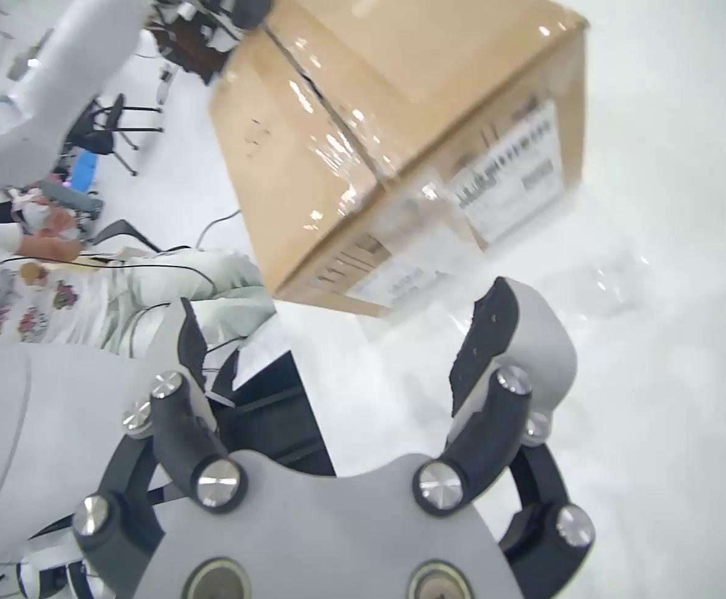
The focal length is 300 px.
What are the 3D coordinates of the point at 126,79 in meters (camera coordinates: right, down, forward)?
(-2.790, -2.600, 2.915)

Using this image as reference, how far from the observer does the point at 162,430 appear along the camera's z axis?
0.063 meters

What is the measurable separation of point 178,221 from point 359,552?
2.453 m

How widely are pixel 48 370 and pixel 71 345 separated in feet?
0.200

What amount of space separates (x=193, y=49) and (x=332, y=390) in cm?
285.8

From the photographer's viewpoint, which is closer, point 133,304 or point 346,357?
point 346,357

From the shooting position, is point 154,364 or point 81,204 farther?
point 81,204

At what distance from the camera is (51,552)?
23.9 centimetres

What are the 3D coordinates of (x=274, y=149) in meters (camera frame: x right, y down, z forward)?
(-0.078, -0.129, 0.238)

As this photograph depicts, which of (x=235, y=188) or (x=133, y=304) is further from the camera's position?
(x=133, y=304)

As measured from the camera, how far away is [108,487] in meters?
0.063

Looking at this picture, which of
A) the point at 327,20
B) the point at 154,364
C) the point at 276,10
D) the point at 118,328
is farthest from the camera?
the point at 118,328

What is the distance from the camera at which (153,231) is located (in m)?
2.187

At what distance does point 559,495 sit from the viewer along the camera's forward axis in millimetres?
71

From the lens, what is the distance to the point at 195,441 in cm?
6.2

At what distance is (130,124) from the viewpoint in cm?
278.8

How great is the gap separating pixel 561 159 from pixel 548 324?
0.635 feet

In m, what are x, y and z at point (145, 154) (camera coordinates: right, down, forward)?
(-2.292, -1.516, 2.729)

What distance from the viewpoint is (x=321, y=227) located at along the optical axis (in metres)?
0.195

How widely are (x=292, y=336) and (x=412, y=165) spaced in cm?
33.0

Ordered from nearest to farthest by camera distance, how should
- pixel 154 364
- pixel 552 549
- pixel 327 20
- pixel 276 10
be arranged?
pixel 552 549 < pixel 154 364 < pixel 327 20 < pixel 276 10

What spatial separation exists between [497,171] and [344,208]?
0.352 ft

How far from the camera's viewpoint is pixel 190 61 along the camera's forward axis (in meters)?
2.030
